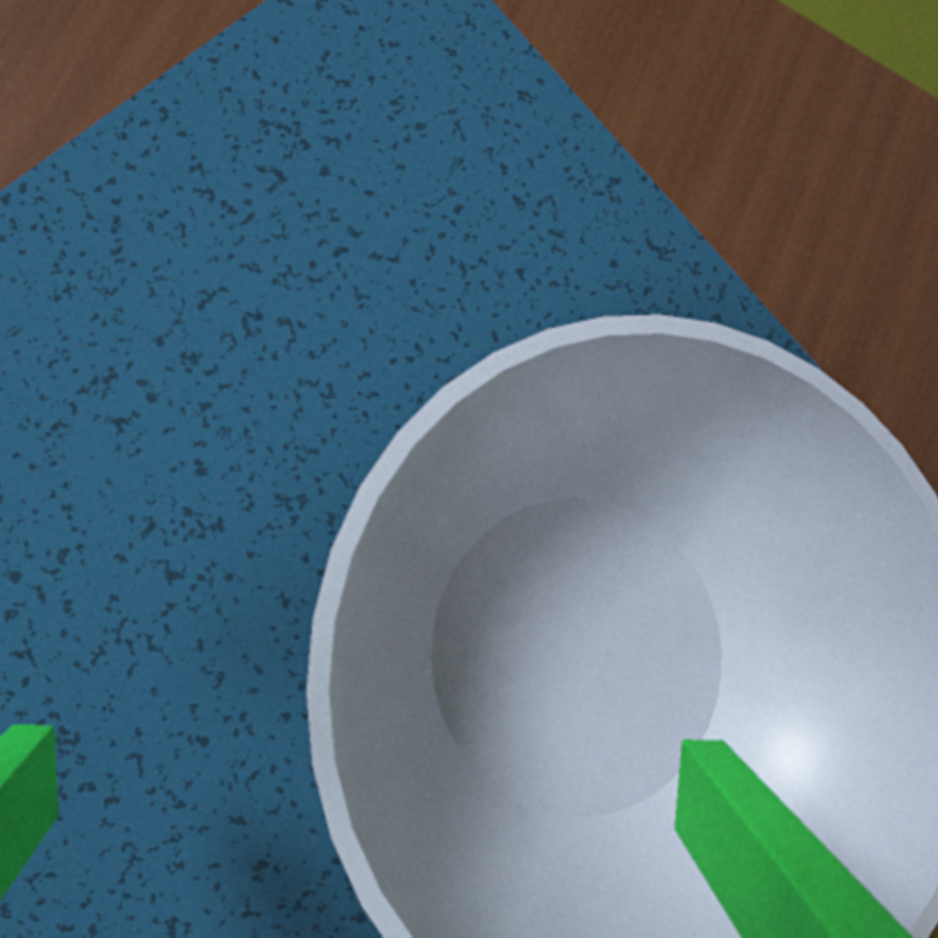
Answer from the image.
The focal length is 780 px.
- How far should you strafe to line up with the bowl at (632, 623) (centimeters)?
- Just about 5.0cm right.
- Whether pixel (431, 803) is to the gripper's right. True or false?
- true
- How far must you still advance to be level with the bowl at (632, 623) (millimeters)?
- 47mm along the approach axis.
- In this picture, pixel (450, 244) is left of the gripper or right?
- I'd say right.
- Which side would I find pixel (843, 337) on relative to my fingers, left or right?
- Pixel (843, 337)? right.
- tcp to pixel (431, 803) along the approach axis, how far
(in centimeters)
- Something like 2.4cm.
